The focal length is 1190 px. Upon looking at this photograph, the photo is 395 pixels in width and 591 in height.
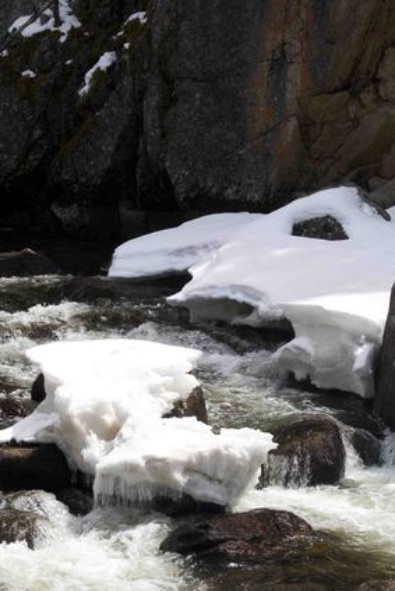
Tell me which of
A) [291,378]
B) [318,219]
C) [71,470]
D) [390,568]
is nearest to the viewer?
[390,568]

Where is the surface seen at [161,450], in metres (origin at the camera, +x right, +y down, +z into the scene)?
(-0.32, 1.36, 10.40)

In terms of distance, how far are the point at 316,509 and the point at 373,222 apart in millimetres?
8988

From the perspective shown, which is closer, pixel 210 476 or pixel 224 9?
pixel 210 476

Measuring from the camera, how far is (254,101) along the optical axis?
80.3ft

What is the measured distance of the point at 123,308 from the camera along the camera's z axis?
19.0 metres

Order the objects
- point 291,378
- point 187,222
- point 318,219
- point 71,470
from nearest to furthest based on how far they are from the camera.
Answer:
point 71,470 → point 291,378 → point 318,219 → point 187,222

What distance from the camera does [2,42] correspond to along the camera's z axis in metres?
29.7

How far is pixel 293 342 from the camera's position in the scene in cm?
1490

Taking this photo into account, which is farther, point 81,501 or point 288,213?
point 288,213

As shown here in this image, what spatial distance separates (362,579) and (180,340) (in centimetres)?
816

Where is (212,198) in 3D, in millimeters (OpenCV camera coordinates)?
(324, -2045, 24992)

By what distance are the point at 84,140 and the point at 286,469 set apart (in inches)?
657

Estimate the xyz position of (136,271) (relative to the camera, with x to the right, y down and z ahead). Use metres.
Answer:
(-1.07, -0.42, 20.59)

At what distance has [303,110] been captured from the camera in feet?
79.6

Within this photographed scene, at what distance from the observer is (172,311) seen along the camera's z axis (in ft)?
62.3

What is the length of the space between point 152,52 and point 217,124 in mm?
2503

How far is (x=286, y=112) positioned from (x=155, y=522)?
598 inches

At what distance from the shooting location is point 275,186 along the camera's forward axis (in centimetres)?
2451

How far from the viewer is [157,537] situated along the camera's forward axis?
395 inches

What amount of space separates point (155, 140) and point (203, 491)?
53.3ft

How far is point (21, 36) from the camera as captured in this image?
29.4m
